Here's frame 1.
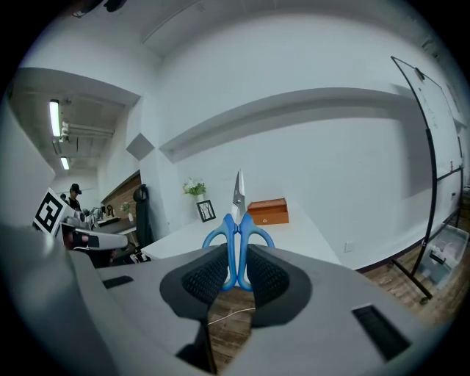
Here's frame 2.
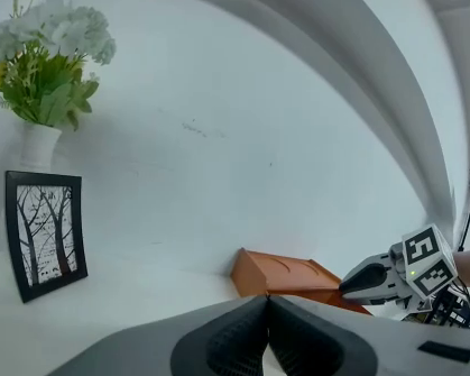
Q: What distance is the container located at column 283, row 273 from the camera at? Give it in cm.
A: 34.6
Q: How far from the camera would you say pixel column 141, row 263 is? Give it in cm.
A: 34.2
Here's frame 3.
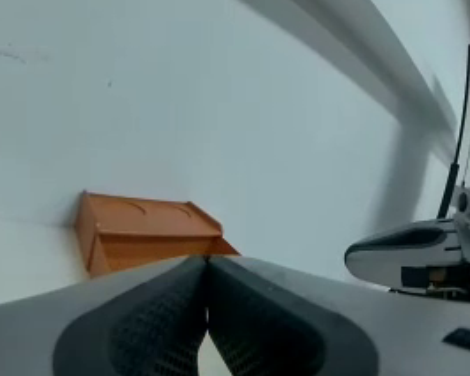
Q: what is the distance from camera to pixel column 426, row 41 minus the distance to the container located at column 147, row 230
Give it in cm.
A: 64.3
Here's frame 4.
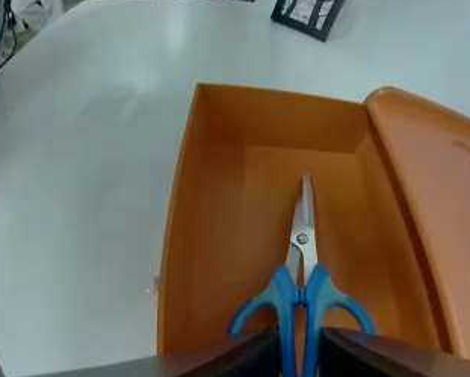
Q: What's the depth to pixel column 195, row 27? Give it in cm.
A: 36.7
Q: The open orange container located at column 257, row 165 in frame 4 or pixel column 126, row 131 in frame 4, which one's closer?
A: open orange container located at column 257, row 165 in frame 4
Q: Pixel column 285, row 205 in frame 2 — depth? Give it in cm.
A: 43.3
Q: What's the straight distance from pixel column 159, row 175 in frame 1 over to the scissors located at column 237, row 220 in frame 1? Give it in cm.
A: 119.4
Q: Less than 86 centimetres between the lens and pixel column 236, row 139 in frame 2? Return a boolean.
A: true
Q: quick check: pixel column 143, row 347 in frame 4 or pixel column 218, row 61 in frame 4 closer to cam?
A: pixel column 143, row 347 in frame 4
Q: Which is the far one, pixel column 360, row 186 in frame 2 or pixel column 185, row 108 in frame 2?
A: pixel column 360, row 186 in frame 2
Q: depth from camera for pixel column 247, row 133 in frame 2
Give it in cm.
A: 38.4
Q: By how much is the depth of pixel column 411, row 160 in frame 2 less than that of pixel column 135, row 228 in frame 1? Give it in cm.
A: 52.2
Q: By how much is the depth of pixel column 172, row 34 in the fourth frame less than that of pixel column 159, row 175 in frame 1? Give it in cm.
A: 66.2
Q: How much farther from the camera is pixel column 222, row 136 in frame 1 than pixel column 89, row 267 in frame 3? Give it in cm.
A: 53.2
